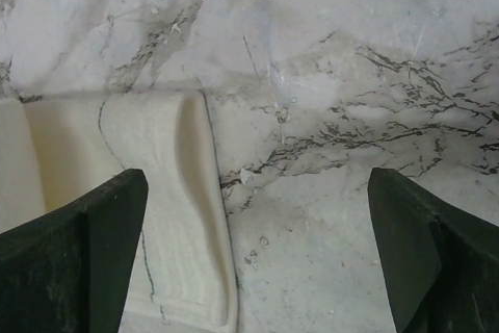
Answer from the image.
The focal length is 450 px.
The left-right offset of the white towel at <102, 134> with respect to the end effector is 3.9 inches to the left.
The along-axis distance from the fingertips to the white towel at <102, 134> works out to 3.5 inches.
